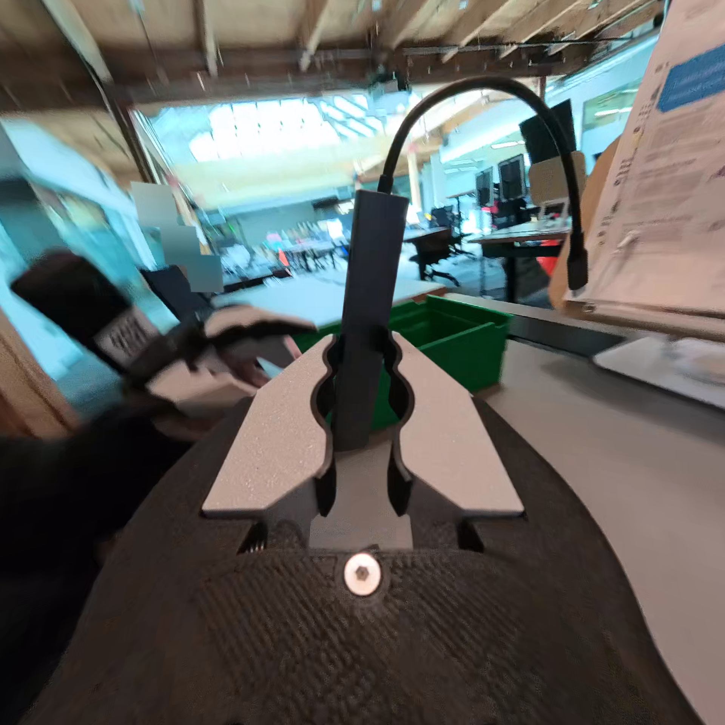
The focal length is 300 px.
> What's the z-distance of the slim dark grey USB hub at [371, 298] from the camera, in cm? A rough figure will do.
~13 cm
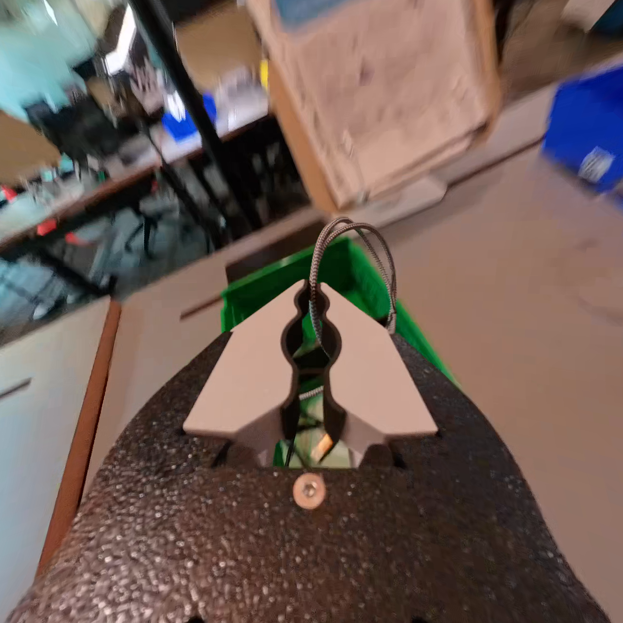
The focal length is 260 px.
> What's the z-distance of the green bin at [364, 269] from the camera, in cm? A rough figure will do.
~36 cm
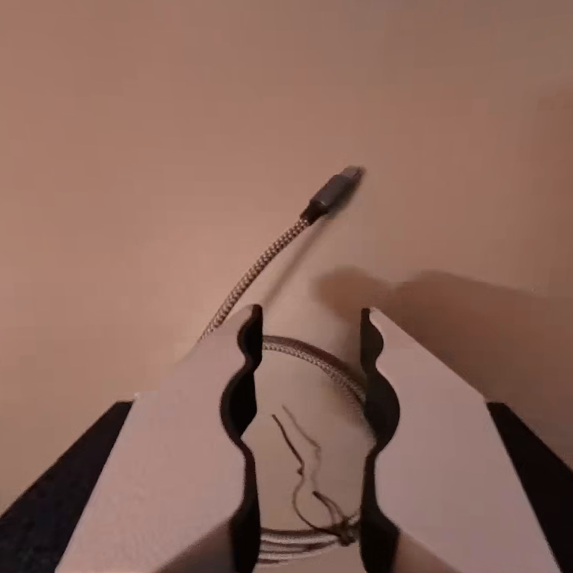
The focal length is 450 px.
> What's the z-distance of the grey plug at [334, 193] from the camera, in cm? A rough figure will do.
~18 cm
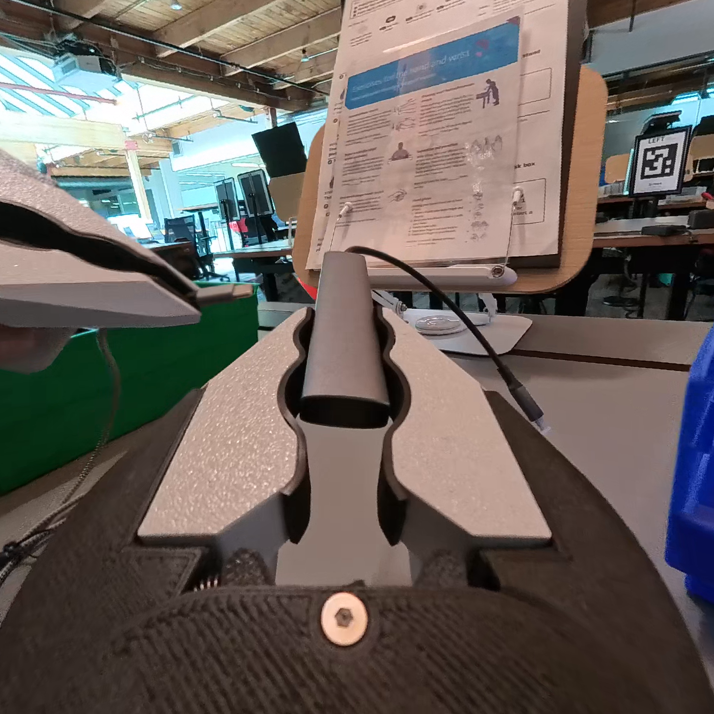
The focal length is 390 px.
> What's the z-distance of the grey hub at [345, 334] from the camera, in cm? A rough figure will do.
~12 cm
